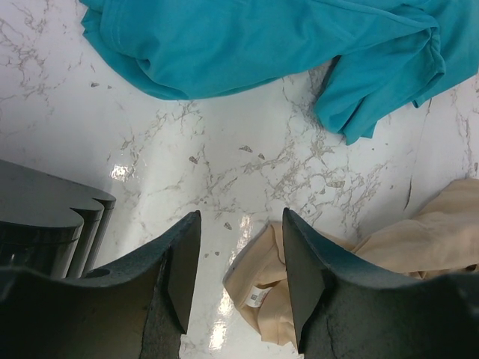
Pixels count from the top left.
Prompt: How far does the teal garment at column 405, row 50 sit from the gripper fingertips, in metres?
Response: 0.308

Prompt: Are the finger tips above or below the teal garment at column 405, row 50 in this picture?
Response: below

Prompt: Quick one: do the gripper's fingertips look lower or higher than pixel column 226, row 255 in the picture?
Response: higher

